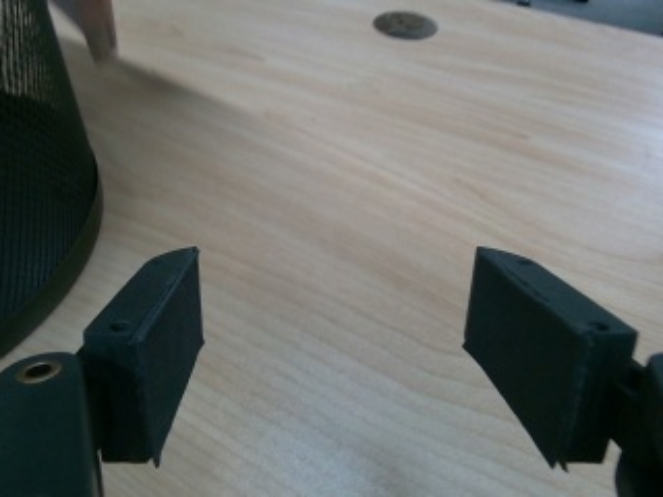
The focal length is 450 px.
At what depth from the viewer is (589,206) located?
0.766 ft

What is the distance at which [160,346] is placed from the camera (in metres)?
0.074

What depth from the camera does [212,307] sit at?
0.589 ft

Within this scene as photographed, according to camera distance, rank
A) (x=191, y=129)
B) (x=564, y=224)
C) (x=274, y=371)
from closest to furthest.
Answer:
(x=274, y=371), (x=564, y=224), (x=191, y=129)

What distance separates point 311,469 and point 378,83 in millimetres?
238

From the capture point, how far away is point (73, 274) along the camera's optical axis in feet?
0.593

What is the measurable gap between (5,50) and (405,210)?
0.564 feet

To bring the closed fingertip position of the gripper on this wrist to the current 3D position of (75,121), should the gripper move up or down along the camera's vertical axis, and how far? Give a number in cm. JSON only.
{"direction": "up", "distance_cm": 6.1}

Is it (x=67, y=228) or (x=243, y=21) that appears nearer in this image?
(x=67, y=228)

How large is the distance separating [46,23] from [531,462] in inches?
9.08

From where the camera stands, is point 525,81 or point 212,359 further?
point 525,81

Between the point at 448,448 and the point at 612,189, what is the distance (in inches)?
6.70

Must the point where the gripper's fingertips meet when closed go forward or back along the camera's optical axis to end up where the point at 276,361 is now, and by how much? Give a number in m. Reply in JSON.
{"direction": "forward", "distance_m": 0.054}

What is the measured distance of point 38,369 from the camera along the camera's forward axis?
2.47 inches

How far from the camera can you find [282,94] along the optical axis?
28.2 cm

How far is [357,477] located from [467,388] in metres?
0.051

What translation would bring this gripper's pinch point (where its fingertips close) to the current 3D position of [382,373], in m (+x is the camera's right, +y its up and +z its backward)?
(0.018, -0.040, -0.054)

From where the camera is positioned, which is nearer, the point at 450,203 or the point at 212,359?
the point at 212,359

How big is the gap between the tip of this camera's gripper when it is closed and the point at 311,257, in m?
0.087

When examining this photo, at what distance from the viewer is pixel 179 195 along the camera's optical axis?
219mm

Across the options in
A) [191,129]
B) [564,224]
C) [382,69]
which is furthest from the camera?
[382,69]

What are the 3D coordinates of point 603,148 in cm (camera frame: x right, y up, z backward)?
(15.4, 5.7, -26.7)

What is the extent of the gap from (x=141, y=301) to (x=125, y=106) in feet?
0.759

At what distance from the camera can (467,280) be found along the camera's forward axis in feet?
0.650

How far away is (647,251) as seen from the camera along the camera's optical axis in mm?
216

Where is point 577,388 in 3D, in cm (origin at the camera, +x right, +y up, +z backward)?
(3.8, -2.2, -7.4)

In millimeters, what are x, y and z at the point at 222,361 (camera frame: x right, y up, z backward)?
(-41, -42, -165)
